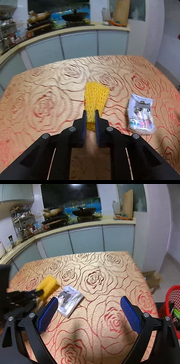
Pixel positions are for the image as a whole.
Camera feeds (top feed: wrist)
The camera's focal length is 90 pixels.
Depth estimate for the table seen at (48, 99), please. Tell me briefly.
The camera is 18.3 centimetres from the table seen at (48, 99).
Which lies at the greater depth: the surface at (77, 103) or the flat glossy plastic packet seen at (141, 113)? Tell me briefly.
That's the surface at (77, 103).
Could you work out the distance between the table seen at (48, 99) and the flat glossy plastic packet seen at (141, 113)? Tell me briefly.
Roughly 19.3 centimetres.
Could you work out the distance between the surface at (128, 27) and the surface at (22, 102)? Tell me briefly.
108.9 centimetres or so.
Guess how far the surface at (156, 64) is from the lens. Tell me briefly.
Estimated at 165.9 centimetres.
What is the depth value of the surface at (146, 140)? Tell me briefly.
10.8 centimetres, roughly.
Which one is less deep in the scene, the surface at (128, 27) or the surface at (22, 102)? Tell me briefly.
The nearer one is the surface at (22, 102).
